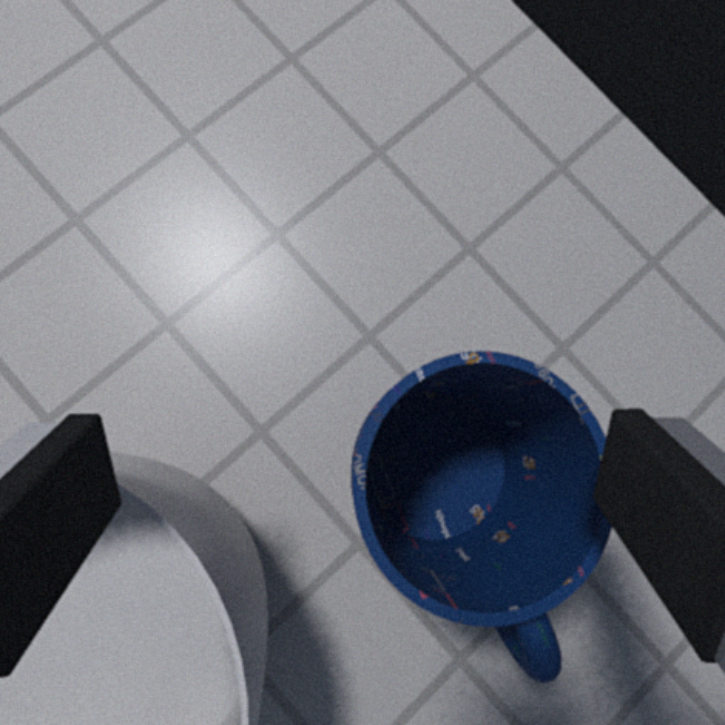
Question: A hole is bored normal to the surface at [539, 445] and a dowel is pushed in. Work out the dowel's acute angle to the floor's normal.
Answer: approximately 88 degrees

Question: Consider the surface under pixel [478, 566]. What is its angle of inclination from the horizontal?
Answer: approximately 88 degrees

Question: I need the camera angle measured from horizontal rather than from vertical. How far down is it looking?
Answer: approximately 82 degrees

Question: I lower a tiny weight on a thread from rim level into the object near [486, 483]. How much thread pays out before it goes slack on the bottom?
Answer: approximately 3 in

